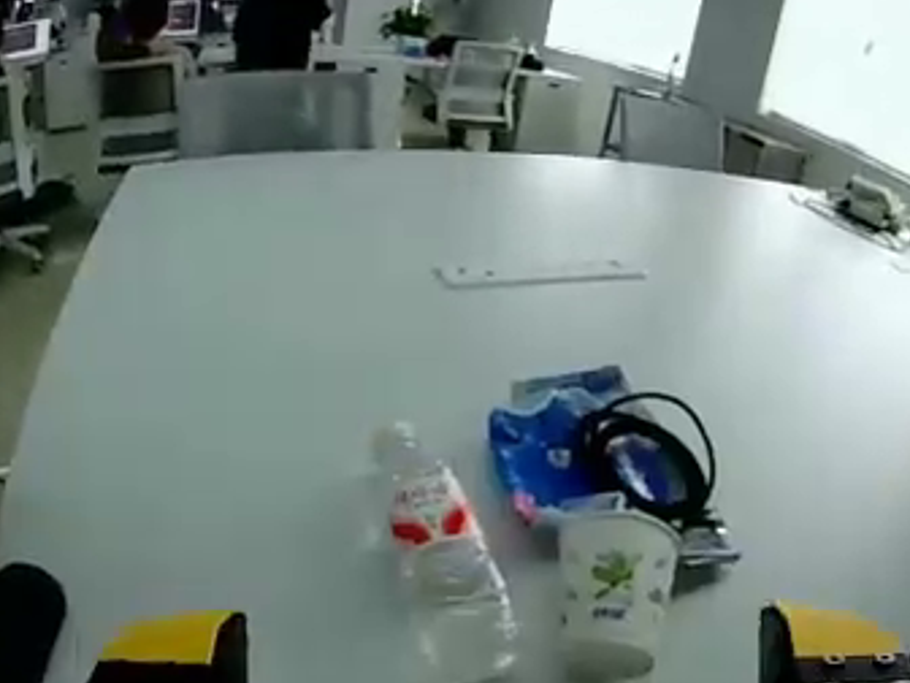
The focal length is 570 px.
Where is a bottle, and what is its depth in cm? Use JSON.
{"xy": [453, 586], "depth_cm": 28.7}
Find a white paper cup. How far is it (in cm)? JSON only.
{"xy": [616, 554], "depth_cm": 29.5}
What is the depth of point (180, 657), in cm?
7.9
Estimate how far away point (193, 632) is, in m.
0.09
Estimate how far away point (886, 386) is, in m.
0.64
